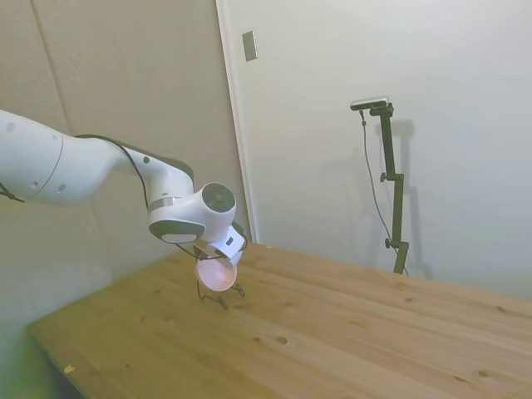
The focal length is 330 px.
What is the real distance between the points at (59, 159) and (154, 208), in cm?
21.6
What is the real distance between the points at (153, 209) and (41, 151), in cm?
24.2
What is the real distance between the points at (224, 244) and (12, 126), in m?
0.456
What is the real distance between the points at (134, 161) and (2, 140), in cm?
22.9
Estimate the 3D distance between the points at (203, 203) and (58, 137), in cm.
26.0
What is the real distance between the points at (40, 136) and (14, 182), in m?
0.069
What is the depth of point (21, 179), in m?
0.433
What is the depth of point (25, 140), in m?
0.426
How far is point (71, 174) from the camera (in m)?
0.472
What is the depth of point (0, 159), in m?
0.407
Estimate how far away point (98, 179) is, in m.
0.513
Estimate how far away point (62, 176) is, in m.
0.464
